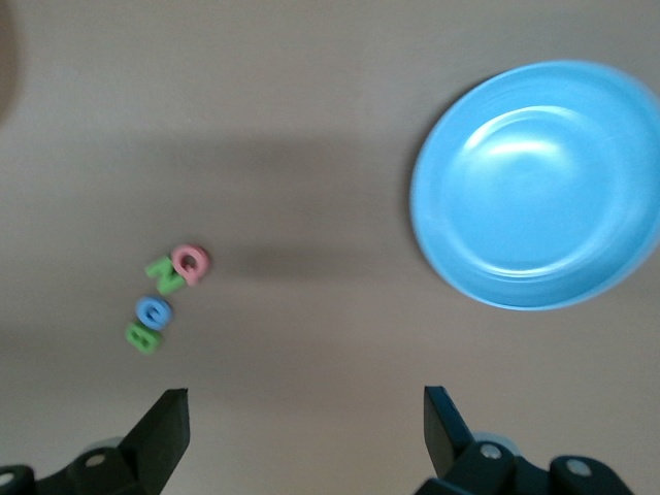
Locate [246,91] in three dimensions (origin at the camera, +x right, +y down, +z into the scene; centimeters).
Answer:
(-7.4, -13.6, 34.2)

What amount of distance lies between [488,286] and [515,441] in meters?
0.181

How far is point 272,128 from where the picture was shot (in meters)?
0.349

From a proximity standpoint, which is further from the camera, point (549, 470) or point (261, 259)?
point (261, 259)

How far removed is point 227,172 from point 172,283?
0.126m

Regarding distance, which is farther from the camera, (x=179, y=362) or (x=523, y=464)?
(x=179, y=362)

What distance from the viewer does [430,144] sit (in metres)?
0.316

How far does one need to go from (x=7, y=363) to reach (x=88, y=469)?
0.484m

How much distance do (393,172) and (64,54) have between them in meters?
0.310

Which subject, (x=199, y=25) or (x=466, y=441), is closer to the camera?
(x=466, y=441)

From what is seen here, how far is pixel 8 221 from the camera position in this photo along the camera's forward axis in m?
0.405

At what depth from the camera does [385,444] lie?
425 millimetres

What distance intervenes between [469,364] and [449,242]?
130mm

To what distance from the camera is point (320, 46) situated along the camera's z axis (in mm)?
326

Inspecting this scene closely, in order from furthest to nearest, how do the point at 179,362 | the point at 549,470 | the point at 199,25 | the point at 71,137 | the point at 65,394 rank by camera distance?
the point at 65,394, the point at 179,362, the point at 71,137, the point at 199,25, the point at 549,470

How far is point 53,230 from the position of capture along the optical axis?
40.3cm

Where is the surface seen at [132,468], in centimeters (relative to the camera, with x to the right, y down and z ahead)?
(-5.5, 6.1, 10.9)

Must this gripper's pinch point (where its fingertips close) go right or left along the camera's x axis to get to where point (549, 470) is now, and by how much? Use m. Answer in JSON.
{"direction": "right", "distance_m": 0.065}

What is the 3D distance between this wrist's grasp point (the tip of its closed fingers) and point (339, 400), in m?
0.272

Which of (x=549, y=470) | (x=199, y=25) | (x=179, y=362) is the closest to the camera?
(x=549, y=470)

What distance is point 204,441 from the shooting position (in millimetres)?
454

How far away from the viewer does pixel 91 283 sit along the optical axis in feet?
1.364

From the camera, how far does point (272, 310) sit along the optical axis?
399 millimetres

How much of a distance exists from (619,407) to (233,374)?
0.386 m

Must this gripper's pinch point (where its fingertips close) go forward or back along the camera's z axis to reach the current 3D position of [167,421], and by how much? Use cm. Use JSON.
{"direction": "back", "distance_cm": 3.5}

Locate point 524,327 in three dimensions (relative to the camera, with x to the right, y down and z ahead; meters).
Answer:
(0.179, 0.073, 0.371)

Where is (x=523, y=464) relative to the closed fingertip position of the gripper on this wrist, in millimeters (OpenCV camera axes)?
(61, -3, -60)
